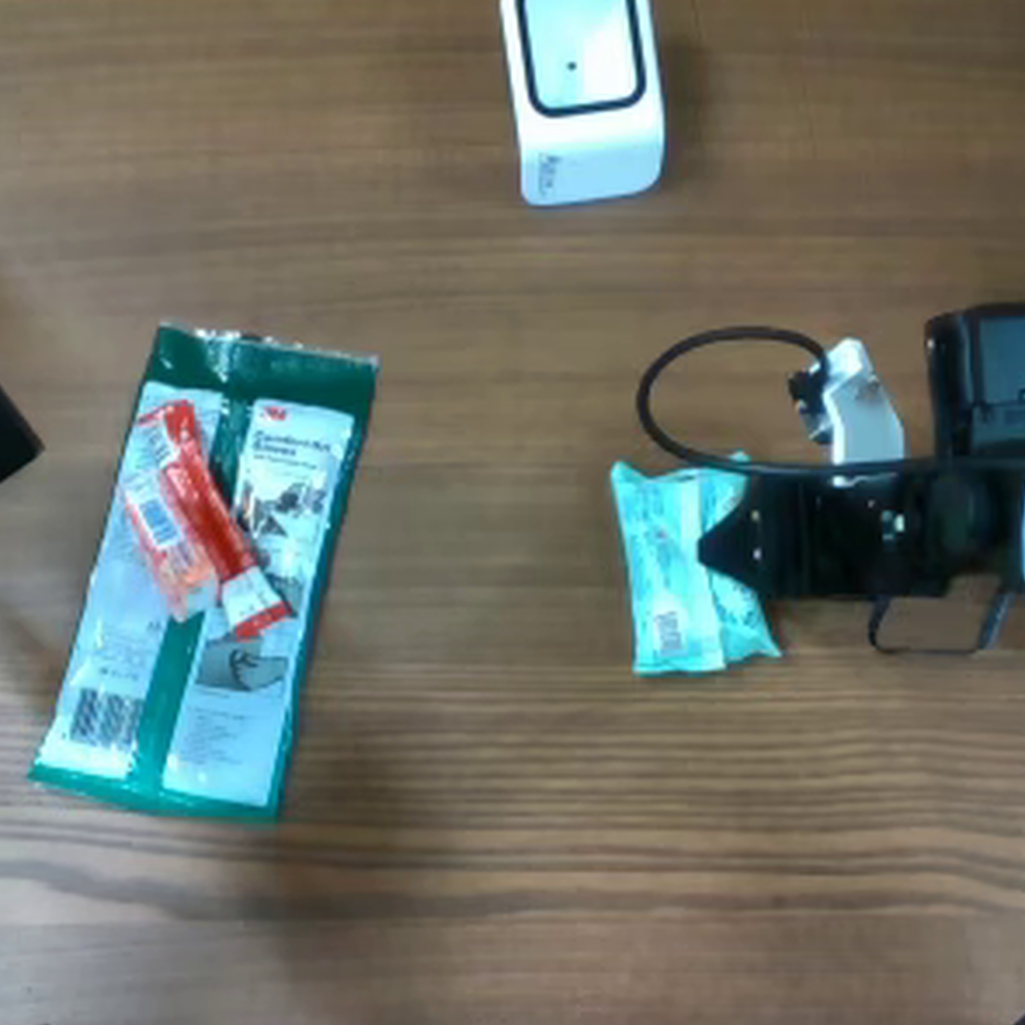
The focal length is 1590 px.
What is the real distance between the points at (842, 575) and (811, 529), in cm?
3.2
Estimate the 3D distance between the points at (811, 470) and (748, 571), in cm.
7.7
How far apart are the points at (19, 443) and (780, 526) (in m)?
0.387
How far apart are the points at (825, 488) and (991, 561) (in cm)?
12.7
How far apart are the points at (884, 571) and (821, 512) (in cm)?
4.4
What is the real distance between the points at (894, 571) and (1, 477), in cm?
44.1
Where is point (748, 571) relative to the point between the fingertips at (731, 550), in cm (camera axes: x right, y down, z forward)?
0.1, 1.1, -5.1
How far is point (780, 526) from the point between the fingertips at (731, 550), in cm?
8.3
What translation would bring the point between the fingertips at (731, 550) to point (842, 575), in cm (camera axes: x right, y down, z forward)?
4.2, 1.3, -9.5
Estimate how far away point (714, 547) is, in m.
0.894
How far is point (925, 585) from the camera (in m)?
0.865
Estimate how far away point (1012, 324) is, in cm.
74.0
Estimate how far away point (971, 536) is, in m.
0.694
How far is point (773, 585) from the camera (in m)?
0.838
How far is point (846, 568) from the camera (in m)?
0.822
